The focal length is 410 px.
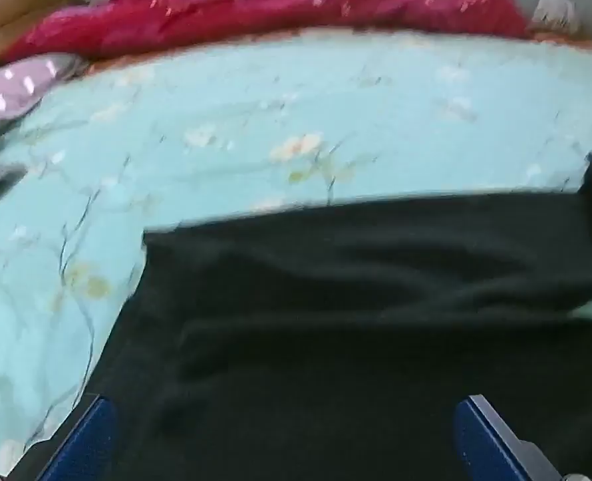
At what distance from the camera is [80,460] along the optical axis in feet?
0.249

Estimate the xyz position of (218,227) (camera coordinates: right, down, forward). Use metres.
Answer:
(-0.061, -0.010, 0.318)

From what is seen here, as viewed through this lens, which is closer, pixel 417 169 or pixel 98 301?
pixel 98 301

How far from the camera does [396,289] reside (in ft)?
0.819

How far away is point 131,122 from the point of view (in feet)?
1.783

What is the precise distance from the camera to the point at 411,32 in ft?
2.731

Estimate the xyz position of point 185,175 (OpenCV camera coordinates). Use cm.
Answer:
(-11.0, -6.7, 39.7)

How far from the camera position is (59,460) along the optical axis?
0.067 metres

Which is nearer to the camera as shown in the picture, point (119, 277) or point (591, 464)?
point (591, 464)

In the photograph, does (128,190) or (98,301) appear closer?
(98,301)

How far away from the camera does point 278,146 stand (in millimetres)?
422

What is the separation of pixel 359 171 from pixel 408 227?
9.2cm

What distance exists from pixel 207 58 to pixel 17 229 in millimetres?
552

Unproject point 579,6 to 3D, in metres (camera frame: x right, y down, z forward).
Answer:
(0.822, -0.707, 0.832)

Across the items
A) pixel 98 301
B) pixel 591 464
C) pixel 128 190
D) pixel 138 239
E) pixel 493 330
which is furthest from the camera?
pixel 128 190

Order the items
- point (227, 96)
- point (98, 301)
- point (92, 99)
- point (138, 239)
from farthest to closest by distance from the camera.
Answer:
point (92, 99) → point (227, 96) → point (138, 239) → point (98, 301)

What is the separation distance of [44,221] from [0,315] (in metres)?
0.131

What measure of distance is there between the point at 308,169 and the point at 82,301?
0.751 ft

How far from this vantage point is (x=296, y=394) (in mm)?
199

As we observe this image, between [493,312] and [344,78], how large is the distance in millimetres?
456

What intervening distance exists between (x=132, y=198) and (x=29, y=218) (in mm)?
130

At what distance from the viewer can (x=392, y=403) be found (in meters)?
0.190

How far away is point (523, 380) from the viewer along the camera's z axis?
18.9cm
